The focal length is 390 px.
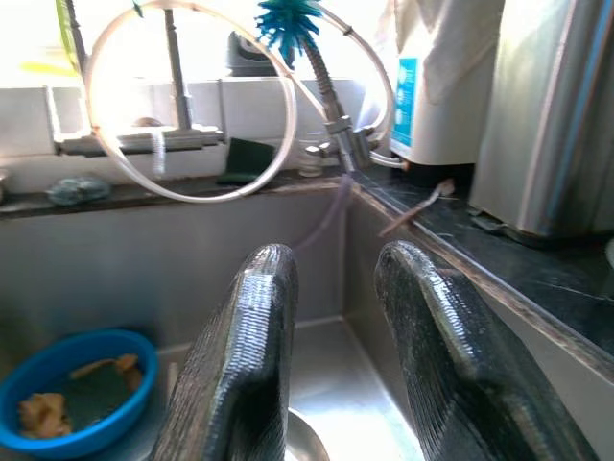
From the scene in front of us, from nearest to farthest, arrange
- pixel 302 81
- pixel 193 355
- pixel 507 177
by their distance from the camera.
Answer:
pixel 193 355, pixel 507 177, pixel 302 81

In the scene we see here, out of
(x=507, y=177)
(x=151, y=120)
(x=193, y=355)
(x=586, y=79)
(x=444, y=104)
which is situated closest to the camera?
(x=193, y=355)

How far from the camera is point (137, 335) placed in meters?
0.490

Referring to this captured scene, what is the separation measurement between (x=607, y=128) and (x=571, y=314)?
0.522ft

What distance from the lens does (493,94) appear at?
1.137ft

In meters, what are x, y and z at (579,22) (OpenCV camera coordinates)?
(0.191, -0.146, 0.268)

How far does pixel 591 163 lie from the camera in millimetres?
305

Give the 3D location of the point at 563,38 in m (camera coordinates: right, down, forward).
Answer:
(0.185, -0.138, 0.275)

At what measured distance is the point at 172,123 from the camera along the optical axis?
468 millimetres

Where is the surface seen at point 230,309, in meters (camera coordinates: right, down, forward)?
(-0.014, 0.014, 0.067)

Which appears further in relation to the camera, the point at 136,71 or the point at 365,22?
the point at 365,22

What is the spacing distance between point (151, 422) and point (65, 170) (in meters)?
0.317

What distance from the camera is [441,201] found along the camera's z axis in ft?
1.394

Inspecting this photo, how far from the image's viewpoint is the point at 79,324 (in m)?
0.491

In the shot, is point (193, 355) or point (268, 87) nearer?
point (193, 355)

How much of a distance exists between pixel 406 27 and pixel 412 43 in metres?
0.019

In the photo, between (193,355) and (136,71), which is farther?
(136,71)

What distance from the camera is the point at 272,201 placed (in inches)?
19.70

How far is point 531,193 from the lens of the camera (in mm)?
318

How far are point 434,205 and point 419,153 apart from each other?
0.263 ft

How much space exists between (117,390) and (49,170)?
0.280 m

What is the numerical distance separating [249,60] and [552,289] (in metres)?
0.454

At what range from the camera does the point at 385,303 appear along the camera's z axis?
0.102 m
